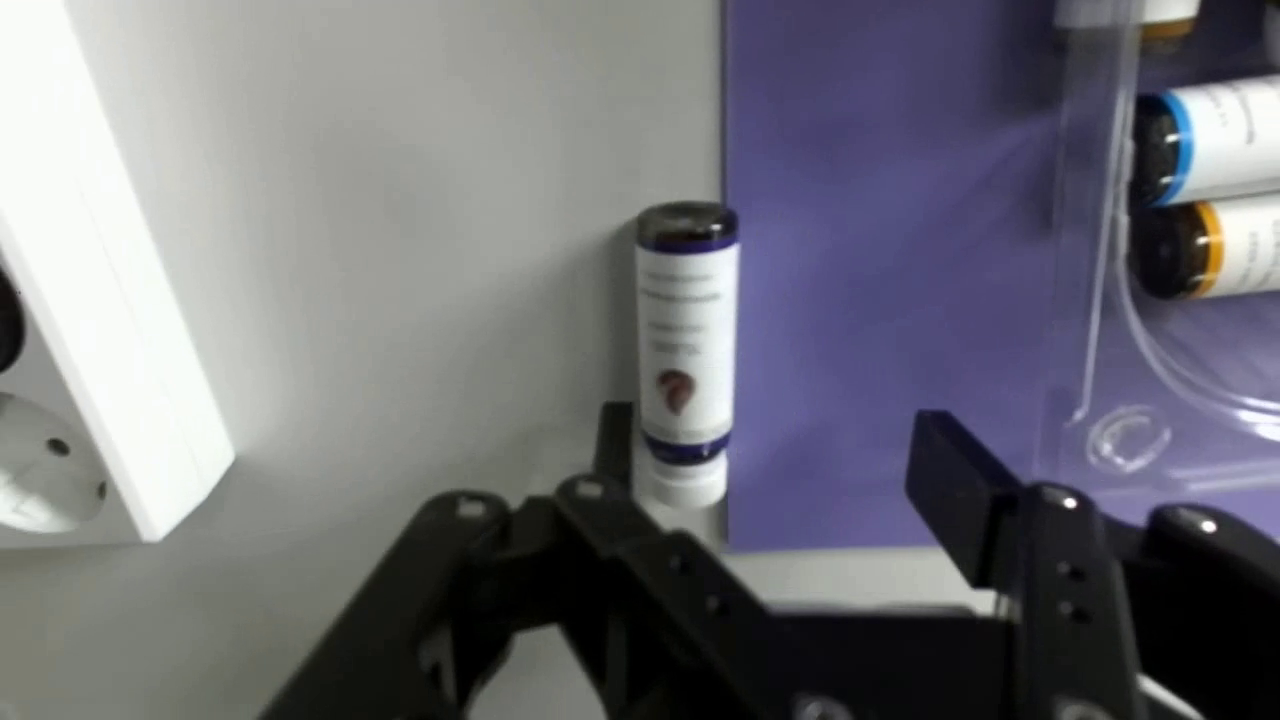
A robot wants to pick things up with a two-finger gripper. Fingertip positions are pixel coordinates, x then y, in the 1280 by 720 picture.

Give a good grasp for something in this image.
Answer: [[600, 361], [774, 356]]

